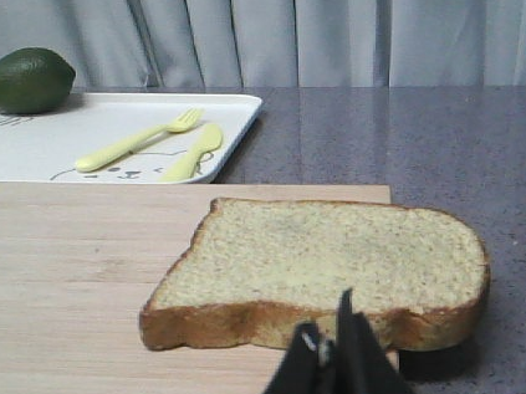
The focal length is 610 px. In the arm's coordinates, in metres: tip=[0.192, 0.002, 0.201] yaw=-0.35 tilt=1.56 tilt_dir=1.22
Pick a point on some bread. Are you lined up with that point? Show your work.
Bread: pixel (326, 269)
Where the gripper would land if lowered vertically: below the image
Error right in the image ≈ -0.004 m
Error up in the image ≈ 0.142 m
Image right, in the arm's axes = (cos(yaw), sin(yaw)) = (cos(-0.35), sin(-0.35)) = (0.939, -0.343)
Image up, in the arm's axes = (-sin(yaw), cos(yaw)) = (0.343, 0.939)
Move = error right × image right + error up × image up = -0.004 × (0.939, -0.343) + 0.142 × (0.343, 0.939) = (0.045, 0.135) m
Target = tip + move = (0.192, 0.002) + (0.045, 0.135) = (0.237, 0.137) m
Distance to move = √(0.045² + 0.135²) = 0.142 m
Lined up (within 0.02 m)? 0.142 ≥ 0.02, so no
